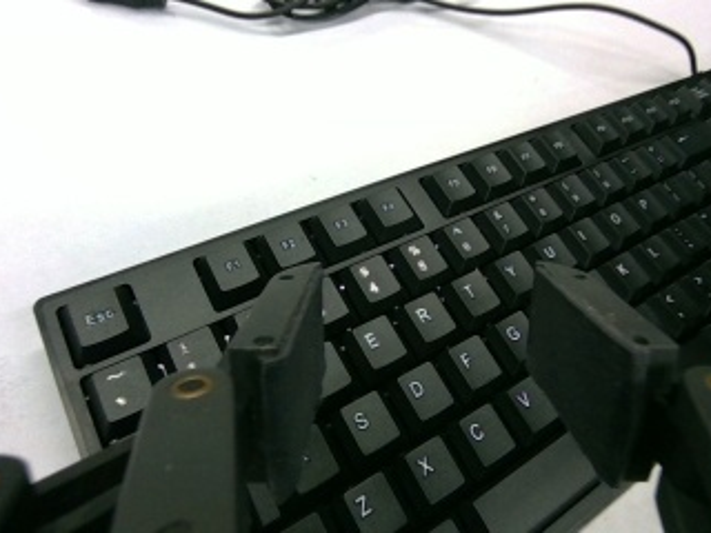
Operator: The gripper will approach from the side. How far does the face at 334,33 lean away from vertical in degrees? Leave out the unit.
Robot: 90
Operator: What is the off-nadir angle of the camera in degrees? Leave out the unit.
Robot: 31
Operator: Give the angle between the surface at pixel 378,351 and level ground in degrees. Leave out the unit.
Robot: 2
